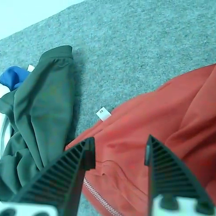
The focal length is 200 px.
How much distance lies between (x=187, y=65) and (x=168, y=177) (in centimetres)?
23.7

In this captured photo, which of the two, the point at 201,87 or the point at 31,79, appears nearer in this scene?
the point at 201,87

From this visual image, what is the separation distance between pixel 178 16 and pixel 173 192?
32.5cm

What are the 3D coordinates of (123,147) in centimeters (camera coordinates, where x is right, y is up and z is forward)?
(1.9, -4.9, 25.0)

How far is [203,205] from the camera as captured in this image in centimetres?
7.6

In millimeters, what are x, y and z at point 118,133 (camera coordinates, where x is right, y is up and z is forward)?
(13, -33, 259)

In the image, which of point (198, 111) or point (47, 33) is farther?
point (47, 33)

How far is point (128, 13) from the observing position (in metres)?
0.380

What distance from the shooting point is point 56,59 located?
31.0 centimetres

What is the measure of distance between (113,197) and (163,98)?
0.136 m

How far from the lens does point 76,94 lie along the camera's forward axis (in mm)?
340

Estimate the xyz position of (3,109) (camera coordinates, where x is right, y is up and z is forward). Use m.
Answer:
(-0.169, -0.002, 0.328)

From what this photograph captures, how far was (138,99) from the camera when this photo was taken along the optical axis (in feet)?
0.910

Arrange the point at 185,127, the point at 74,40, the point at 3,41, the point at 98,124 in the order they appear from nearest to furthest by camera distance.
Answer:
1. the point at 185,127
2. the point at 98,124
3. the point at 74,40
4. the point at 3,41

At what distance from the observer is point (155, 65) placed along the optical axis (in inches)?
12.23

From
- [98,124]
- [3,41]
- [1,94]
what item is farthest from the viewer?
[3,41]

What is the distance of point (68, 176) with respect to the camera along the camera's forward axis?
0.314ft

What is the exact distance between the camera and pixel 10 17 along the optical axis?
457mm

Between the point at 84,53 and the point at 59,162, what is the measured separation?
0.300m

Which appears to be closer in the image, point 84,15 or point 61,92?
point 61,92

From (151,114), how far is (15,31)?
41.2 centimetres

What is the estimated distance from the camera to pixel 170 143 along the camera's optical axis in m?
0.224

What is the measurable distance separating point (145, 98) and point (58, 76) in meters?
0.138
